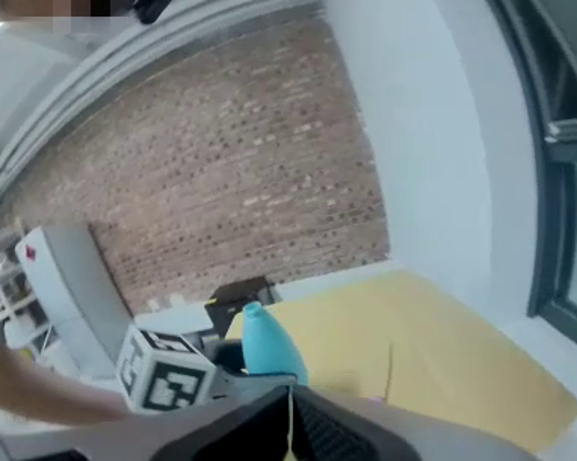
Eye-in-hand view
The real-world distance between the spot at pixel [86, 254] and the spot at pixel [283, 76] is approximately 7.8 feet.
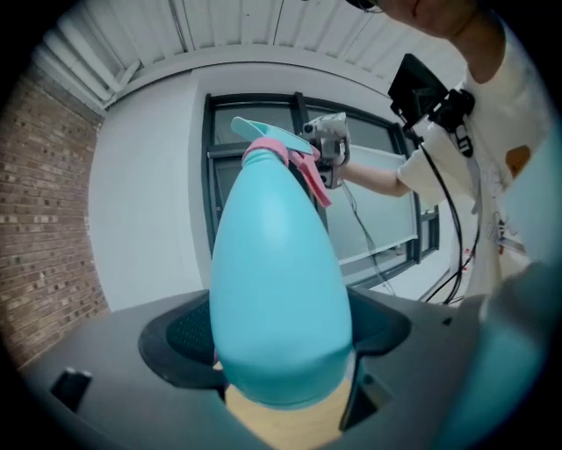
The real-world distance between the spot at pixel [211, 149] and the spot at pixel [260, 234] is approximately 4.0 feet.
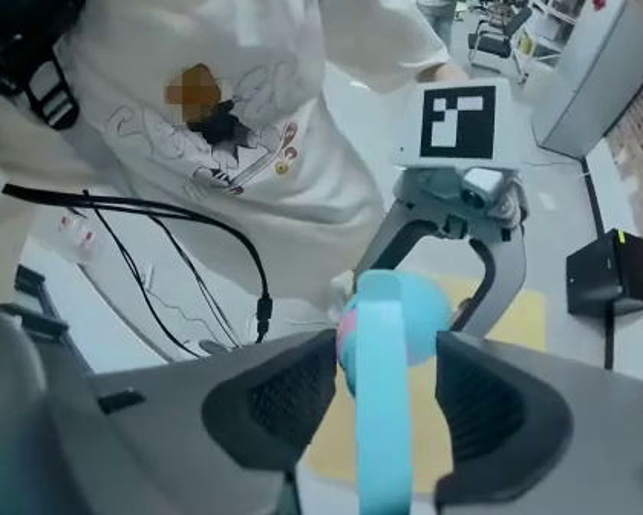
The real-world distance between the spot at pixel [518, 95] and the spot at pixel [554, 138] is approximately 3.4 feet.
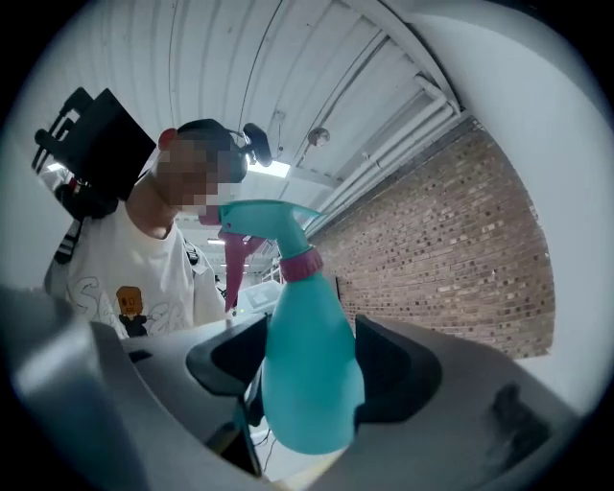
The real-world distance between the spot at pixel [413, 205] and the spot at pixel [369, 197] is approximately 2.4 feet.
